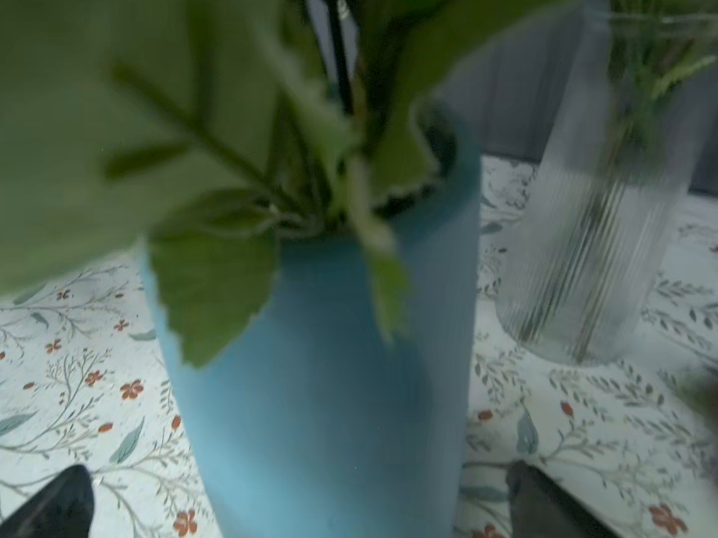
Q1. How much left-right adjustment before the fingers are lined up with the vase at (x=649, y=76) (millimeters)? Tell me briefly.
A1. Roughly 160 mm right for the vase at (x=649, y=76).

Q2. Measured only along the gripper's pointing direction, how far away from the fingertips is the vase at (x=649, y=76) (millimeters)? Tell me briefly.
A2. That'd be 151 mm.

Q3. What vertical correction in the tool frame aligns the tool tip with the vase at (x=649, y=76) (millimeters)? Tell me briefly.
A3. Just 68 mm up.

